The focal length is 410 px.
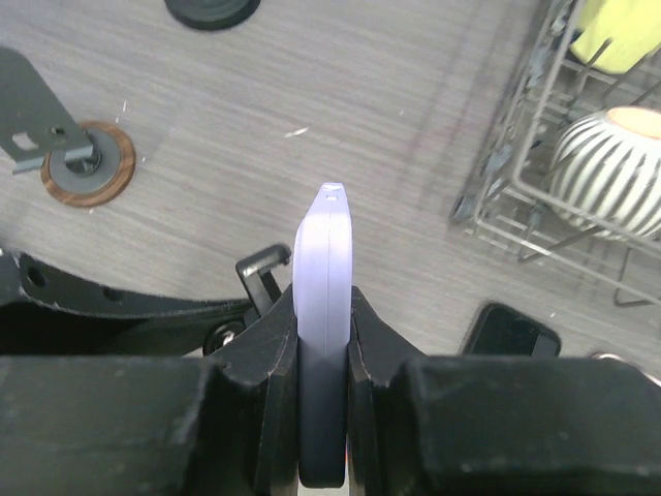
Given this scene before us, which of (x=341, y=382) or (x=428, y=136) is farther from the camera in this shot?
(x=428, y=136)

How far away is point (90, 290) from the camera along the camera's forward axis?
0.156 metres

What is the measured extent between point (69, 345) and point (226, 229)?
0.245 metres

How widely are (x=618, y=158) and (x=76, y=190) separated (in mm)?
460

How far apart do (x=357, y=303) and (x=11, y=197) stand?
43.6 centimetres

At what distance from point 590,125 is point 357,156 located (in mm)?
202

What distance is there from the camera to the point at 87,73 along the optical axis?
433 millimetres

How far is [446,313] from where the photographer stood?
37.7 centimetres

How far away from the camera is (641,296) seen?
0.963 ft

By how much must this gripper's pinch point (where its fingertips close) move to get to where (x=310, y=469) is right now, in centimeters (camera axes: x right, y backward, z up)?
(-0.2, 5.7, -3.3)

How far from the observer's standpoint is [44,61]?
0.436m

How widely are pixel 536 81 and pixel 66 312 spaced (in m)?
0.375

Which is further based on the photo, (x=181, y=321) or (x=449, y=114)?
(x=449, y=114)

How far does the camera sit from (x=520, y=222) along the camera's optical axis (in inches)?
15.61

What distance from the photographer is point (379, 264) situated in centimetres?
38.8

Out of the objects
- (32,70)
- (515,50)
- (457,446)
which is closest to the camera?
(457,446)

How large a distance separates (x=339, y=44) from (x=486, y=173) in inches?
9.27

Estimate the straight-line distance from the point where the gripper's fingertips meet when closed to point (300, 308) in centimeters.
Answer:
5.6

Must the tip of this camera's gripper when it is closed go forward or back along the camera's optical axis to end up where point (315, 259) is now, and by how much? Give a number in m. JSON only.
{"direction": "back", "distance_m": 0.056}

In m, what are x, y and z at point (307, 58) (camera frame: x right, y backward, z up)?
(-0.027, -0.439, 0.206)

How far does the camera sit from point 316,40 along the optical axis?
0.444 metres

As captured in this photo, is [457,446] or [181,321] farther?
[181,321]

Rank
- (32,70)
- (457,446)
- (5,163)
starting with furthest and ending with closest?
(5,163)
(32,70)
(457,446)

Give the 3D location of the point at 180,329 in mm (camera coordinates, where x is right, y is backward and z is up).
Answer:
(-70, -186, -38)

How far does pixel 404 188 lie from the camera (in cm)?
40.5

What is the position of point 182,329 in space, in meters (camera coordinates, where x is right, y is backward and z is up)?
(-0.069, -0.187, -0.038)

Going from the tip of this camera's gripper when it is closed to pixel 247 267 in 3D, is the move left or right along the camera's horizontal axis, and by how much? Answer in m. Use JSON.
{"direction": "left", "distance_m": 0.035}
